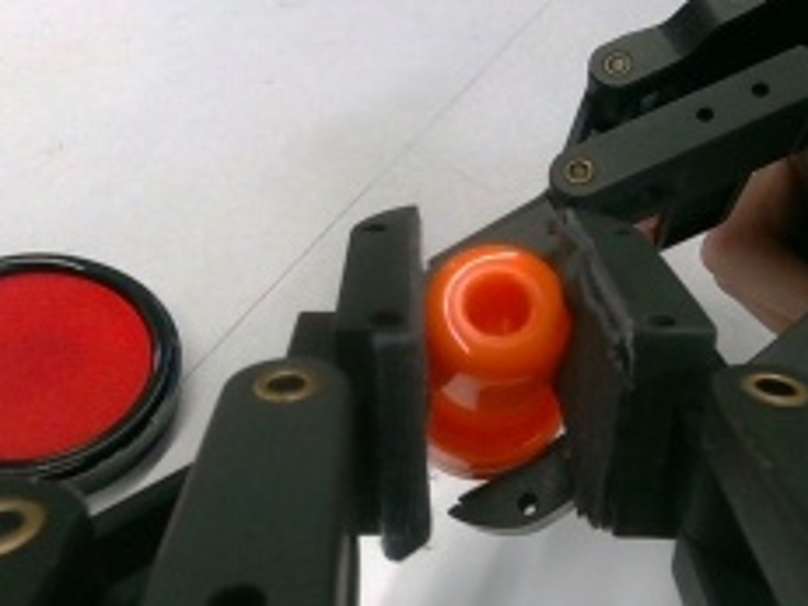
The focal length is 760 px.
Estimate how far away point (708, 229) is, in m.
0.167
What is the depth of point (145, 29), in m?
0.288
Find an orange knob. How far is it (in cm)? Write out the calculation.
Location: (494, 303)
Edge pixels: (498, 246), (498, 471)
Apparent size = 471 − 246 = 225 px
Actual size ≈ 3.1 cm
Depth = focal length × actual size / apparent size = 760 × 3.1 / 225 = 10.5 cm
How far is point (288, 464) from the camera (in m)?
0.064
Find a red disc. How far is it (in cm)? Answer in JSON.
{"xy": [26, 355], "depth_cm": 18.3}
